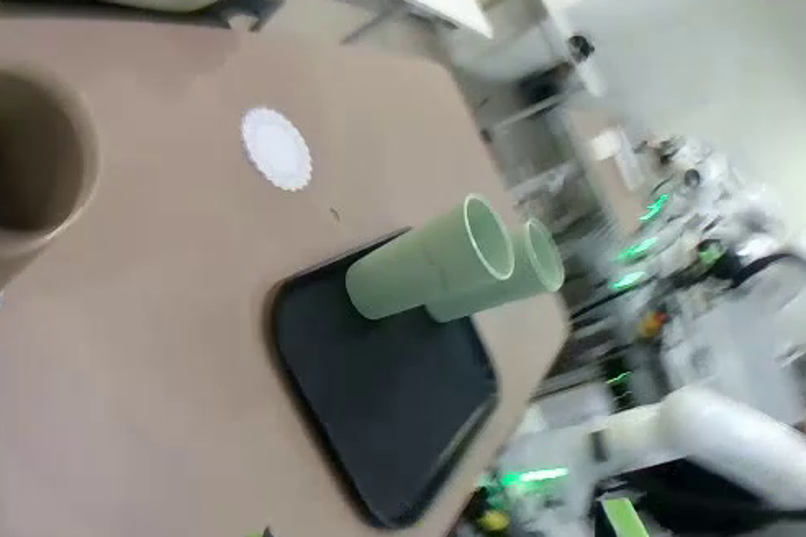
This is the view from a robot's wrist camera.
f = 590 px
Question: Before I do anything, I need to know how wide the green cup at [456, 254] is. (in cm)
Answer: 7.1 cm

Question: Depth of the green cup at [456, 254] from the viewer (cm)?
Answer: 53.8 cm

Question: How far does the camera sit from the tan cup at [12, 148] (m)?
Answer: 0.219 m

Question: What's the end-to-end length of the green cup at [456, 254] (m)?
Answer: 0.167 m

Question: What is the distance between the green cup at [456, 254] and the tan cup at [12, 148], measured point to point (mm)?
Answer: 384 mm

